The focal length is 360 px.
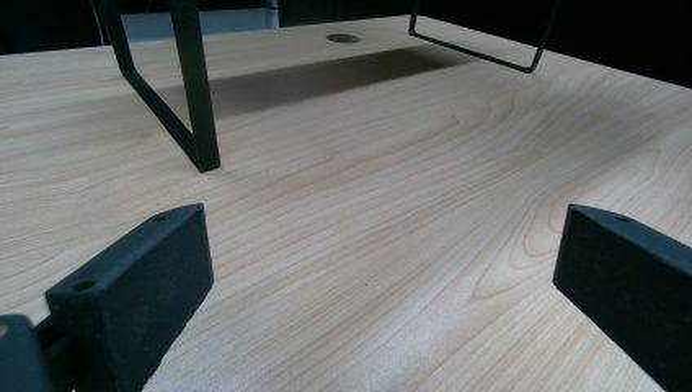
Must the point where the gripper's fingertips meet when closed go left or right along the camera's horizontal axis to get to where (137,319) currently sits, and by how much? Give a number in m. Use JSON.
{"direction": "left", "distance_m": 0.047}

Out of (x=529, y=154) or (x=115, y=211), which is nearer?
(x=115, y=211)

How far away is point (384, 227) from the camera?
0.741 feet

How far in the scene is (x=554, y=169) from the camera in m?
0.299

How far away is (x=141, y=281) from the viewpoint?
65 millimetres

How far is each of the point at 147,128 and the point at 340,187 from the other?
0.616ft

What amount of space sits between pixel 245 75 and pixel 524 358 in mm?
401

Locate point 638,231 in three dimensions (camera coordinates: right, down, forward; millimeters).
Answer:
(65, 8, 78)

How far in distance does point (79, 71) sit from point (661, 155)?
2.048 feet

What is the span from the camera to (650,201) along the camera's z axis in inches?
10.63

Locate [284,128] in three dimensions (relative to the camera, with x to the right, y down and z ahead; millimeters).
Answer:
(-56, -63, 327)

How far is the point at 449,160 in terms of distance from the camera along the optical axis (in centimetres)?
29.7

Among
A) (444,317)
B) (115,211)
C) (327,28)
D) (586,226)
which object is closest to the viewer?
(586,226)

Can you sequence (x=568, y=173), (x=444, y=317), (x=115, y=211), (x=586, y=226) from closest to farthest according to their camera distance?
(x=586, y=226) → (x=444, y=317) → (x=115, y=211) → (x=568, y=173)

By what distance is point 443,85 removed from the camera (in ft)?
1.452

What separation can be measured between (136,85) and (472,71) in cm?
42.5

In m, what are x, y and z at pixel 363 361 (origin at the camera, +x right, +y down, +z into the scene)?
(0.008, 0.072, 0.155)

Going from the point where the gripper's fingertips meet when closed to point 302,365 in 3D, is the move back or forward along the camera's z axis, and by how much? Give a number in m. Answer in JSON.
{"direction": "forward", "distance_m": 0.039}

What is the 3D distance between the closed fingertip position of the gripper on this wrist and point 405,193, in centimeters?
14.7

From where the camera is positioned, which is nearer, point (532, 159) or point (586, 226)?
point (586, 226)

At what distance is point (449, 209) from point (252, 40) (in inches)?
17.93

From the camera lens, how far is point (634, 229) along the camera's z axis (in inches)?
3.09

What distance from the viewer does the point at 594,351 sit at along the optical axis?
0.543 feet

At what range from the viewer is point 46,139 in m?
0.289

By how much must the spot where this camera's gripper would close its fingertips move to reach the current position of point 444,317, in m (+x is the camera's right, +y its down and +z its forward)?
(0.039, 0.052, 0.062)

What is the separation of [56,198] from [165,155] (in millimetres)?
75

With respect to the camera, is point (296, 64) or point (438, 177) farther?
point (296, 64)
